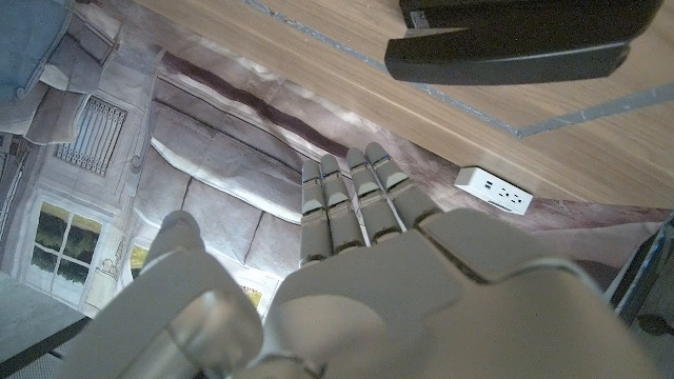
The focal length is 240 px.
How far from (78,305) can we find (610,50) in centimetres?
110.7

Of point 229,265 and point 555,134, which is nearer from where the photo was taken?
point 555,134

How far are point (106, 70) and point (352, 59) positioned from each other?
694 mm

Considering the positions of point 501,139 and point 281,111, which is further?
point 281,111

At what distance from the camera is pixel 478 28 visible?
159 millimetres

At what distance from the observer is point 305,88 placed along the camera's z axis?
0.591m

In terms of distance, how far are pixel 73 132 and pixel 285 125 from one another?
58.6cm

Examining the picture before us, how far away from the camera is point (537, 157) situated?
0.347 metres

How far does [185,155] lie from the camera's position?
1.835ft

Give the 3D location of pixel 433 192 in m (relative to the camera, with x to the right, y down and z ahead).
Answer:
(0.256, -0.006, 0.594)

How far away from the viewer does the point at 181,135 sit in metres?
0.562

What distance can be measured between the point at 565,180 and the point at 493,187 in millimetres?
140

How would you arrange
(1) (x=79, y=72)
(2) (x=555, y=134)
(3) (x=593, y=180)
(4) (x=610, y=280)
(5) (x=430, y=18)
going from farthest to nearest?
(1) (x=79, y=72), (4) (x=610, y=280), (3) (x=593, y=180), (2) (x=555, y=134), (5) (x=430, y=18)

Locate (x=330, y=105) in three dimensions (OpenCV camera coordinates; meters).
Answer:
(-0.004, -0.208, 0.599)

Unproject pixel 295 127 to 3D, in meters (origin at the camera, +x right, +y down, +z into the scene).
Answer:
(-0.092, -0.156, 0.597)

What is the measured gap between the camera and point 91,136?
645mm

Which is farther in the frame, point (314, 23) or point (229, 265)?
point (229, 265)

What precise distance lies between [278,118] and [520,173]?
1.728 ft

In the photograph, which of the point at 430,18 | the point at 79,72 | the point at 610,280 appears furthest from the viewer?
the point at 79,72

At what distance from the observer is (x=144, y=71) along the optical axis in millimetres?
602

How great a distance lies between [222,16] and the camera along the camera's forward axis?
42.6cm

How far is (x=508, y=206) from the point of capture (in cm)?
52.1

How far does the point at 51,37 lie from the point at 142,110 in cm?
28.4
